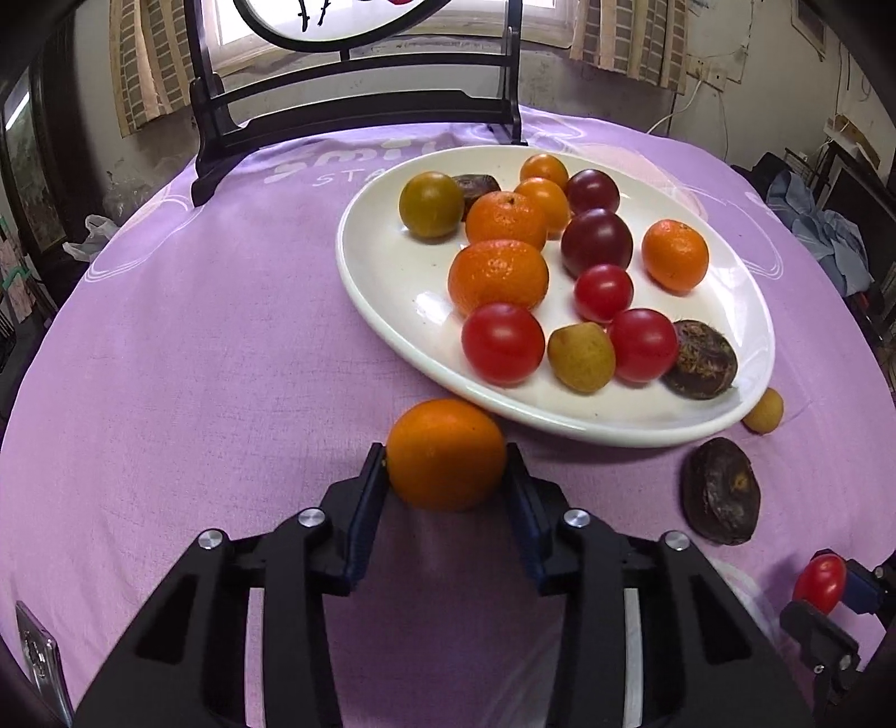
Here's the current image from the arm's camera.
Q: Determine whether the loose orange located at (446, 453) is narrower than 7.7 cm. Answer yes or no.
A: yes
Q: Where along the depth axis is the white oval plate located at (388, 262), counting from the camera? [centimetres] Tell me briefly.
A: Roughly 17.3 cm from the viewpoint.
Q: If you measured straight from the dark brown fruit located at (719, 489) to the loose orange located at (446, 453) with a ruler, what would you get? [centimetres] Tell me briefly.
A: roughly 10.8 cm
